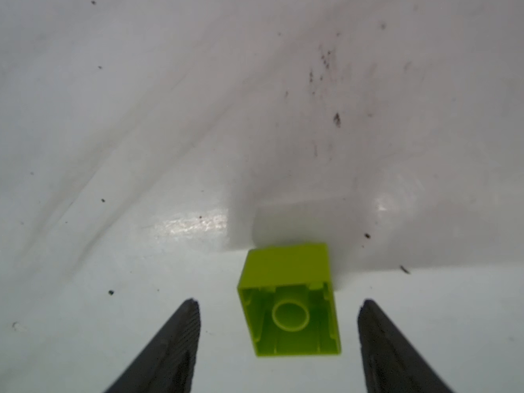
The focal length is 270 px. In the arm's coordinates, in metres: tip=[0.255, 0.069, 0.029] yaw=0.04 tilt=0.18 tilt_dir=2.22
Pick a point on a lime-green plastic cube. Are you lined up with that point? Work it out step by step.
Lime-green plastic cube: at (285, 282)
Spot straight below the gripper: (280, 318)
Error right in the image ≈ 0.002 m
Error up in the image ≈ 0.015 m
Image right, in the arm's axes = (cos(yaw), sin(yaw)) = (cos(0.04), sin(0.04)) = (0.999, 0.040)
Image up, in the arm's axes = (-sin(yaw), cos(yaw)) = (-0.040, 0.999)
Move = error right × image right + error up × image up = 0.002 × (0.999, 0.040) + 0.015 × (-0.040, 0.999) = (0.001, 0.015) m
Target = tip + move = (0.255, 0.069) + (0.001, 0.015) = (0.256, 0.084) m
Distance to move = √(0.001² + 0.015²) = 0.015 m
Lined up (within 0.02 m)? 0.015 < 0.02, so yes
